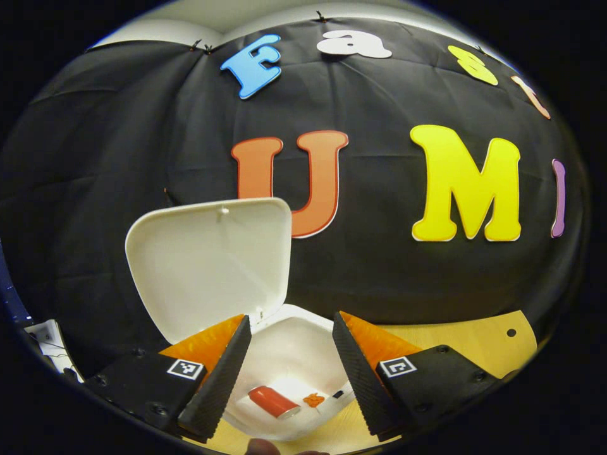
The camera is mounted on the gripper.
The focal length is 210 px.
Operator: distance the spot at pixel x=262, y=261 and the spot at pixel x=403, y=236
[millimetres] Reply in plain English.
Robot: I get 310 millimetres.
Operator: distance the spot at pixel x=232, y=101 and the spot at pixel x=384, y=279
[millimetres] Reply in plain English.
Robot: I get 709 millimetres.
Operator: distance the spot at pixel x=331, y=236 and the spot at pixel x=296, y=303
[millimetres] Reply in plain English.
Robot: I get 232 millimetres.
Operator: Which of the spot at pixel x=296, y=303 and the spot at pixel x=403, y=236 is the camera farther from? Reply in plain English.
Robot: The spot at pixel x=296, y=303 is further.
